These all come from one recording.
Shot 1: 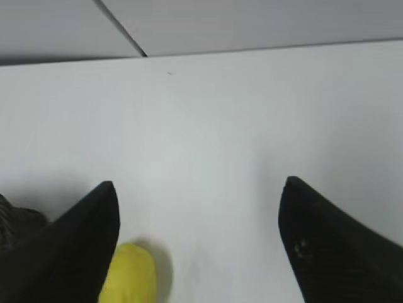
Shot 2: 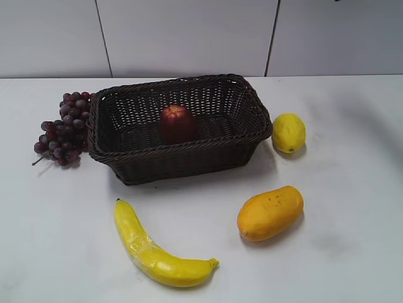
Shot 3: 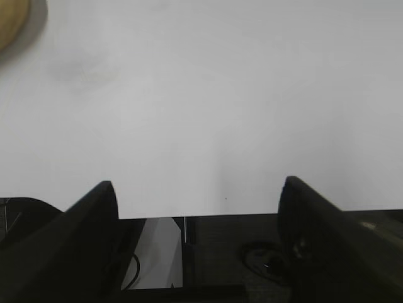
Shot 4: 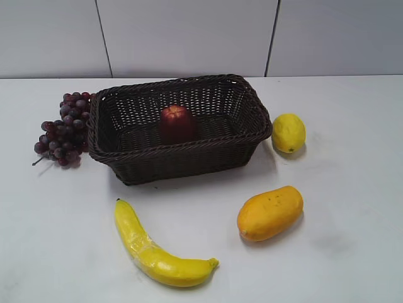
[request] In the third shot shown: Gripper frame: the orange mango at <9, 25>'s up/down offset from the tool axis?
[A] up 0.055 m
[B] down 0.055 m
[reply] [A]
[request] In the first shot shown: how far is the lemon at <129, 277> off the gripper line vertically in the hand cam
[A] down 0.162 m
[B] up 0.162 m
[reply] [A]
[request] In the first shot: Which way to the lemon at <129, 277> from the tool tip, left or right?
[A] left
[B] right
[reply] [A]
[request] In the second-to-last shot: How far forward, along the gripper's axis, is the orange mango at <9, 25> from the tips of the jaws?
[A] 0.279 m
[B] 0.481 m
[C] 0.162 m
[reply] [C]
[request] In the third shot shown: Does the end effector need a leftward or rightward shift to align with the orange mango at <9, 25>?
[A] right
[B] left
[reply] [B]
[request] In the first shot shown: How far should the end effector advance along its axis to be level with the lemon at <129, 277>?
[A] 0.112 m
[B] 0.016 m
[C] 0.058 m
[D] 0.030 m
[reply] [A]
